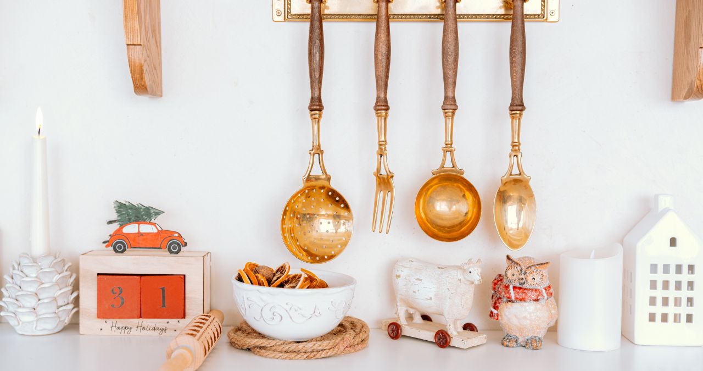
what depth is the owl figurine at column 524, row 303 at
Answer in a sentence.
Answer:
Seen from the camera, the owl figurine at column 524, row 303 lies at a depth of 101.9 cm.
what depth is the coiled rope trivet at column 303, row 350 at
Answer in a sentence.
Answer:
Seen from the camera, the coiled rope trivet at column 303, row 350 lies at a depth of 97.8 cm.
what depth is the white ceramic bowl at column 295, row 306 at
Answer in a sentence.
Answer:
Seen from the camera, the white ceramic bowl at column 295, row 306 lies at a depth of 96.5 cm.
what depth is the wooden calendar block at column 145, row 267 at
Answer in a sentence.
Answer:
Seen from the camera, the wooden calendar block at column 145, row 267 lies at a depth of 105.6 cm.
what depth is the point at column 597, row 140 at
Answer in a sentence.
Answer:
Seen from the camera, the point at column 597, row 140 lies at a depth of 112.3 cm.
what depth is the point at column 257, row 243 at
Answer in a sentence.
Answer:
Seen from the camera, the point at column 257, row 243 lies at a depth of 112.9 cm.
